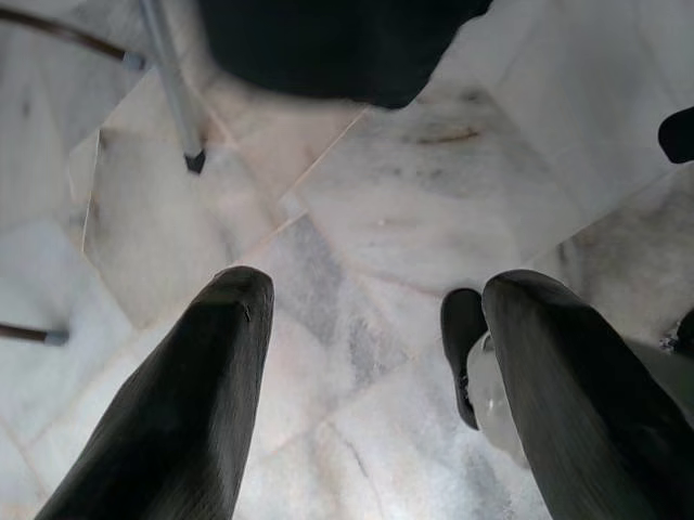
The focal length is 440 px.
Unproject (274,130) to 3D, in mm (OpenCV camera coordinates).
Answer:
(-110, -183, 623)

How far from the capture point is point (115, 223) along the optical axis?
2.198 feet

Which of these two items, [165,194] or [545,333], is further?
[165,194]

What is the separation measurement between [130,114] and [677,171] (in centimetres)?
76.4

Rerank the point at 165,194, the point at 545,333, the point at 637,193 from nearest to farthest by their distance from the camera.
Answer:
1. the point at 545,333
2. the point at 637,193
3. the point at 165,194

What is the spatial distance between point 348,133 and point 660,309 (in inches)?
18.37

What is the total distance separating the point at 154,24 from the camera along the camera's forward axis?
0.428m

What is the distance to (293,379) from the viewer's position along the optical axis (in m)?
0.624

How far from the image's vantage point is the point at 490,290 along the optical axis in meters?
0.098

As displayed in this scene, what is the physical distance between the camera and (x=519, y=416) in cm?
8.5

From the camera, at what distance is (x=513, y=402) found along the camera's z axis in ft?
0.294

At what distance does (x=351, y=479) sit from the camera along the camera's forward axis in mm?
618

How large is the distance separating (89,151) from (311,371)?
0.484 meters

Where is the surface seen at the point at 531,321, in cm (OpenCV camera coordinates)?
(3.1, 1.1, 7.6)

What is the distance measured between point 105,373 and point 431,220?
548mm

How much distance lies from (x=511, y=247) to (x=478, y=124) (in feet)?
0.562

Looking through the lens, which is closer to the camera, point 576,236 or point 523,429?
point 523,429

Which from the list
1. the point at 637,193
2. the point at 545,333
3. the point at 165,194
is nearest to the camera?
the point at 545,333

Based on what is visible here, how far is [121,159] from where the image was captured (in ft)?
2.179

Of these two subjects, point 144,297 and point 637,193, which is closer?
point 637,193

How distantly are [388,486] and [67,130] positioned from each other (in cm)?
72.9

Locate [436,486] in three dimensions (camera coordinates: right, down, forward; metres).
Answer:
(0.116, 0.313, 0.597)

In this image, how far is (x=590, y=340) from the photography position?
2.60 inches
